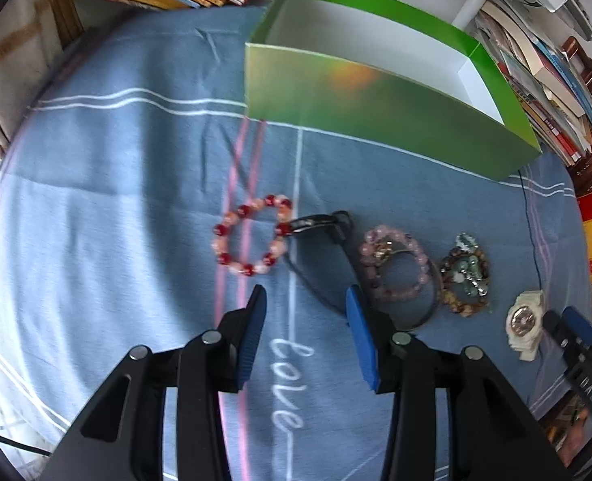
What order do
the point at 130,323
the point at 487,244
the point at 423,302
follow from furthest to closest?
the point at 487,244 → the point at 423,302 → the point at 130,323

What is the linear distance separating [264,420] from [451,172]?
260 millimetres

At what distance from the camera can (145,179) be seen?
0.157 metres

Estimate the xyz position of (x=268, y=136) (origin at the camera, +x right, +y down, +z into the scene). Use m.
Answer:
(-0.022, -0.081, 0.183)

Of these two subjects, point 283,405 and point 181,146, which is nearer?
point 283,405

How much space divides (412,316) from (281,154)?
15.5cm

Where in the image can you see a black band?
[337, 230]

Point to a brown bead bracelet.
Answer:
[465, 282]

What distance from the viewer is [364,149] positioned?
0.192 metres

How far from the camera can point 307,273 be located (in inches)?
6.33

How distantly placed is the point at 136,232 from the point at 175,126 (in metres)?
0.093

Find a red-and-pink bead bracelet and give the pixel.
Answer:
(251, 240)

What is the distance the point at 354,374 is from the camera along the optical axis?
0.148 metres

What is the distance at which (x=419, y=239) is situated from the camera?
0.178 m

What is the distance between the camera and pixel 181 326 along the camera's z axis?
14.0 centimetres

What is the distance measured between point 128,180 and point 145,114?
0.063 metres

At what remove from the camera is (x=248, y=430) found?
12.7 cm

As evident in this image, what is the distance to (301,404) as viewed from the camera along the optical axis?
138 mm

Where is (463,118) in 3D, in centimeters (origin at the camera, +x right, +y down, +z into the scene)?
(12.7, -9.2, 14.1)

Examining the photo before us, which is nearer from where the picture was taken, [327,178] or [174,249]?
[174,249]

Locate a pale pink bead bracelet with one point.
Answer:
[394, 268]
